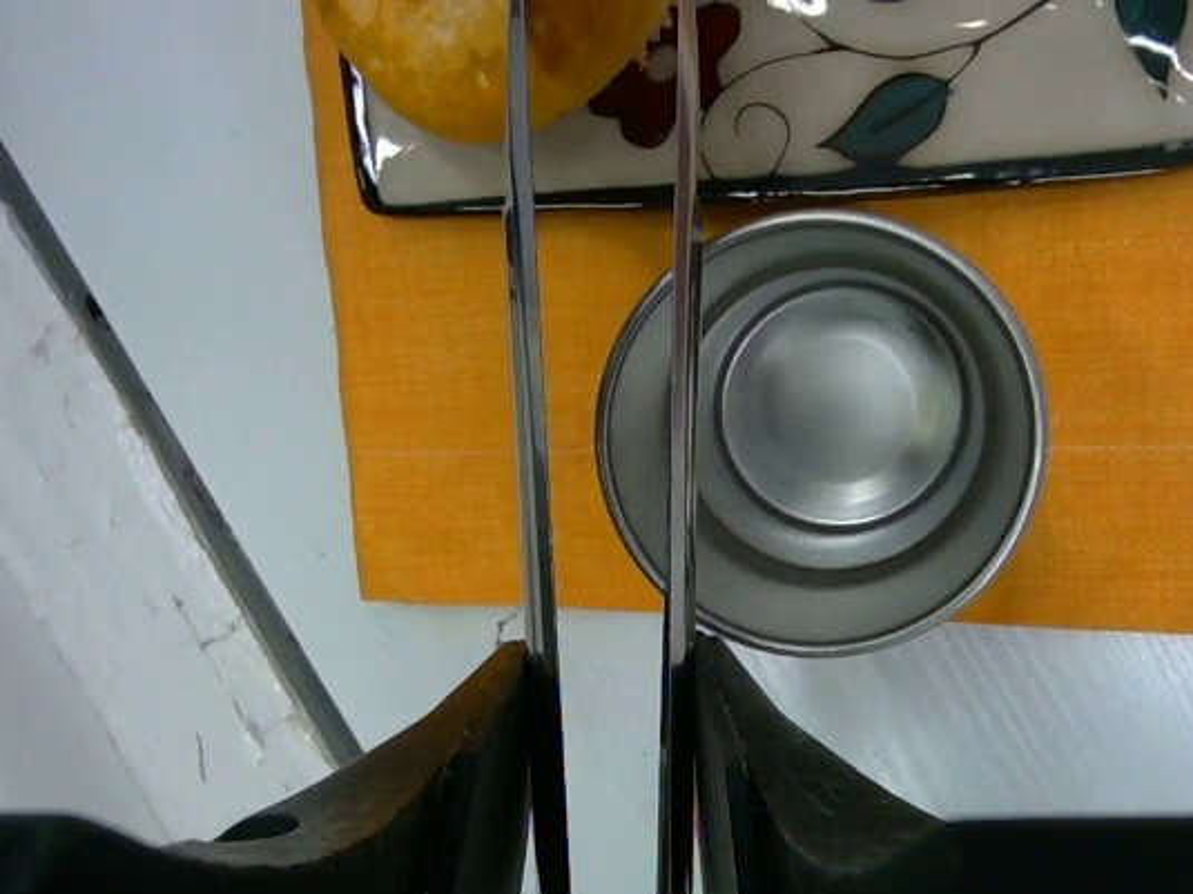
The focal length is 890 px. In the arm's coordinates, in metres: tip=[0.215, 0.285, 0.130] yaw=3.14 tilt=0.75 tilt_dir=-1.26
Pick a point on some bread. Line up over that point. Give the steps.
Bread: at (431, 56)
Spot straight below the gripper: (731, 550)
Offset right in the image ≈ -0.047 m
Offset up in the image ≈ 0.111 m
Image right, in the arm's axes = (cos(yaw), sin(yaw)) = (cos(3.14), sin(3.14)) = (-1.000, 0.002)
Image up, in the arm's axes = (-sin(yaw), cos(yaw)) = (-0.002, -1.000)
Move = offset right × image right + offset up × image up = -0.047 × (-1.000, 0.002) + 0.111 × (-0.002, -1.000) = (0.047, -0.111) m
New position = tip + move = (0.215, 0.285) + (0.047, -0.111) = (0.262, 0.174) m
Length of the move = √(0.047² + (-0.111)²) = 0.121 m
Lined up before the move (within 0.02 m)? 0.121 ≥ 0.02, so no
